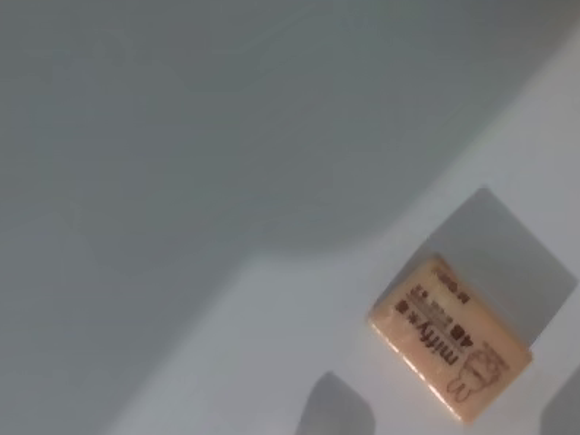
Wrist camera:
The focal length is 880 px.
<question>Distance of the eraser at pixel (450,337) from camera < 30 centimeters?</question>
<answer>Yes</answer>
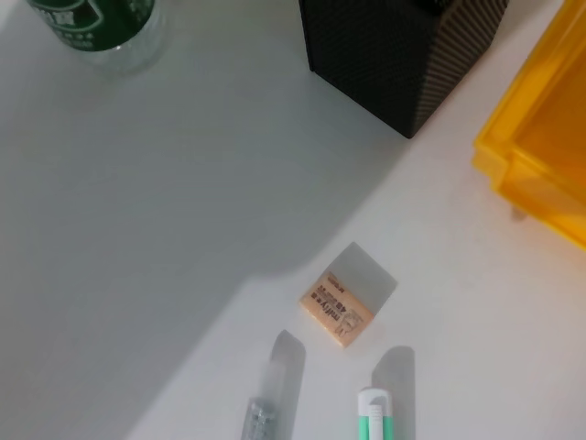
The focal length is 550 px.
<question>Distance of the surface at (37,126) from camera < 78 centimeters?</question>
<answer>Yes</answer>
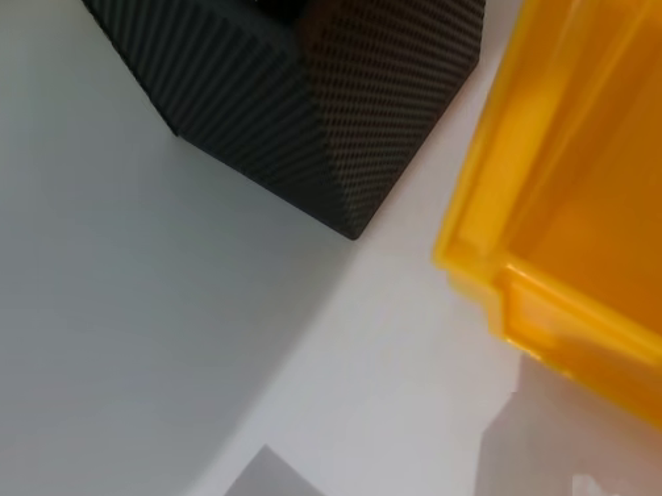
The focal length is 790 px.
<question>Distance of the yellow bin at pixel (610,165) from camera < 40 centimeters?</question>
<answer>Yes</answer>
